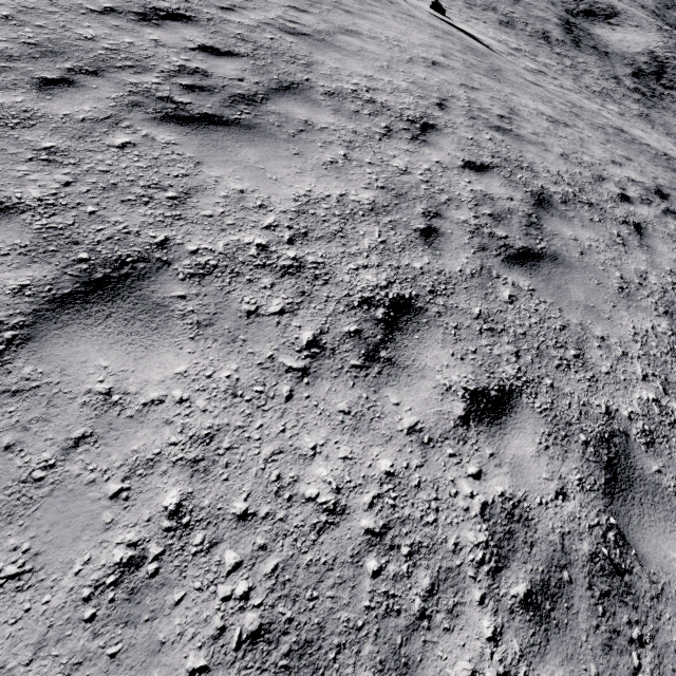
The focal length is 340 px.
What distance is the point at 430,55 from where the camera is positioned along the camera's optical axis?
27.3ft

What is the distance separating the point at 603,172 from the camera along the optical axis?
7.30 meters

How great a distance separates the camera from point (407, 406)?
2.46 m

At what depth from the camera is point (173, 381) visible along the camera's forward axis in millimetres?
2092

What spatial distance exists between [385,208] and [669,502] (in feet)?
12.0

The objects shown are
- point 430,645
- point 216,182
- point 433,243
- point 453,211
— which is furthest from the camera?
point 453,211

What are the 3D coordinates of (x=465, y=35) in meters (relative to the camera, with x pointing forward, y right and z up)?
(20.05, 7.55, 17.95)

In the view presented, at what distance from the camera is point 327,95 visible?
16.6 ft

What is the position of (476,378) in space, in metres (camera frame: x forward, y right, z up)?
(2.81, 1.16, -0.34)

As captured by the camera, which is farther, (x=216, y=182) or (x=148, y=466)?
(x=216, y=182)

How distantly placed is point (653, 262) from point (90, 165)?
7.49 meters

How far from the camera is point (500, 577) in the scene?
2.00 meters

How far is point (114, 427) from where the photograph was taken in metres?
1.86

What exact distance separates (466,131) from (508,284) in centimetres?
373

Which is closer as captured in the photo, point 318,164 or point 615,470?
point 615,470

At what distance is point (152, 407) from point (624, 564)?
10.6ft

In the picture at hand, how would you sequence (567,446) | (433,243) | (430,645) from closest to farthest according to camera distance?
1. (430,645)
2. (567,446)
3. (433,243)

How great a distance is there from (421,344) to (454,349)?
321mm

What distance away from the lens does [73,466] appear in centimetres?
171

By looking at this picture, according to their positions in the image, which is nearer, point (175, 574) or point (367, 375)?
point (175, 574)

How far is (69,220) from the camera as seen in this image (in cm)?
255

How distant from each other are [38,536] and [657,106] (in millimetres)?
73067

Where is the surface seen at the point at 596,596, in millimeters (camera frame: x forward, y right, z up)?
(2113, 1615, -1615)
